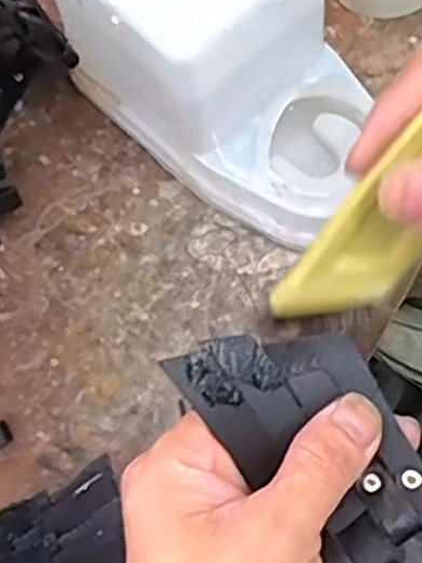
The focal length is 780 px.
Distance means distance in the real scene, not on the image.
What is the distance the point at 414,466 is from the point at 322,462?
0.037m

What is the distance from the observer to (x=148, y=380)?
0.418 m

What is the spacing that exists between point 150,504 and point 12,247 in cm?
25.7

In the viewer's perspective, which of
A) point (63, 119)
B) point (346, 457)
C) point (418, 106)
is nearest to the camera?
point (418, 106)

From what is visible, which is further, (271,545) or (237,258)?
(237,258)

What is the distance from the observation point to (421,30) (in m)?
0.483

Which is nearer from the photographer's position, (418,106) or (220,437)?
(418,106)

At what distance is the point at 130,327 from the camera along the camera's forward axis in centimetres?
43.0

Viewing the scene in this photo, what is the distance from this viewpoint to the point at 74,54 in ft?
1.470

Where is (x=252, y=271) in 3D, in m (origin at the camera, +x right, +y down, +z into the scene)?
(0.023, -0.005, 0.435)

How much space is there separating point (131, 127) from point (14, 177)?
74mm

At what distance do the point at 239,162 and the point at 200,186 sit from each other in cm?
4.5

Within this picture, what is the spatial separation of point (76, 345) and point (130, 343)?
1.16 inches

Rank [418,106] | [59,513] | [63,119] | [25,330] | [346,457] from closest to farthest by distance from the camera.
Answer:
1. [418,106]
2. [346,457]
3. [59,513]
4. [25,330]
5. [63,119]

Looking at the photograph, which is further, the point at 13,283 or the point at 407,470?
the point at 13,283

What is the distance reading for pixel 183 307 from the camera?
0.432 meters

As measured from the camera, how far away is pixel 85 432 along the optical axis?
411 millimetres

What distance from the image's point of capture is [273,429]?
9.89 inches

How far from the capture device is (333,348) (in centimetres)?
26.2

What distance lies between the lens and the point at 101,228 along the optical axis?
1.483 ft

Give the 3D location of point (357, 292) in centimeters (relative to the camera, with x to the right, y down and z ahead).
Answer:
(4.8, 0.4, 25.2)

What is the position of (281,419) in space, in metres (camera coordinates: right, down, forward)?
(0.023, 0.045, 0.252)

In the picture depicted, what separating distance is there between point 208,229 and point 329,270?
0.202m
